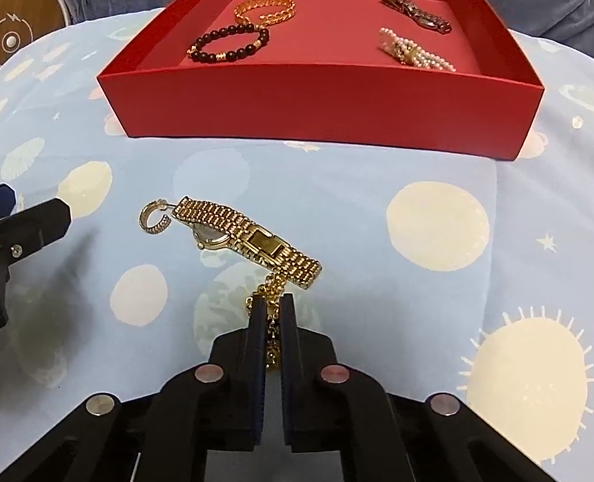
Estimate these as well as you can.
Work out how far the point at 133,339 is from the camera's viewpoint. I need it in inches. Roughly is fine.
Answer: That's 5 in.
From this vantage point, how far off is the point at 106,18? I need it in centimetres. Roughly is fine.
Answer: Approximately 37 cm.
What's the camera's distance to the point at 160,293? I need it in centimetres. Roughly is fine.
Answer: The point at 160,293 sits about 15 cm away.
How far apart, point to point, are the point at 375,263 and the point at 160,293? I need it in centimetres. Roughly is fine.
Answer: I'd say 9 cm.
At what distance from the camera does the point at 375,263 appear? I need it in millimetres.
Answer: The point at 375,263 sits about 146 mm away.
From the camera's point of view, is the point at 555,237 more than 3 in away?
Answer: yes
